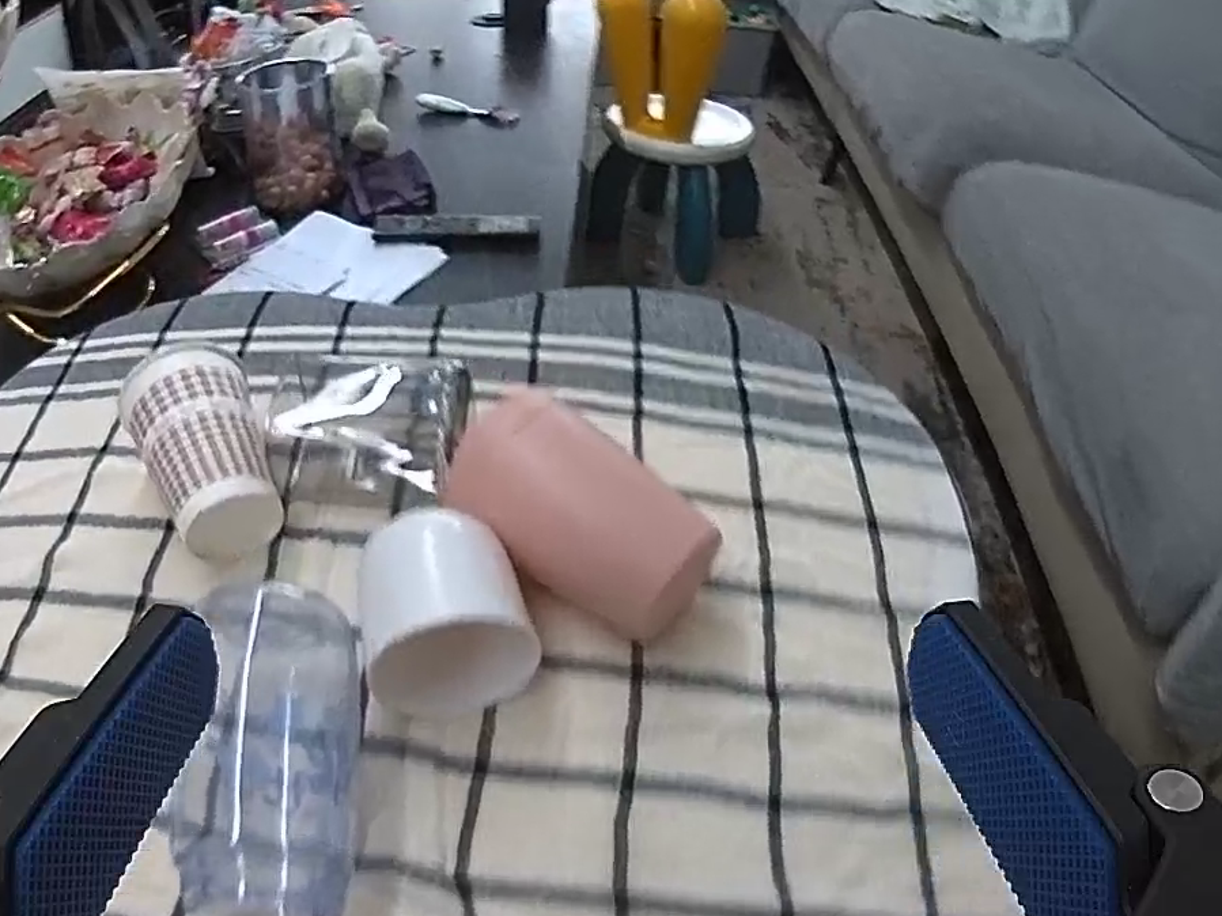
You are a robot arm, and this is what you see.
### Dragging the candy bowl stand located at 59,197 to the right in the image: toward the centre or away from the centre?
toward the centre

### For the pink cup located at 582,510 to have a smaller x coordinate than the patterned paper cup located at 196,451, which way must the x-axis increase across the image: left or right?
left

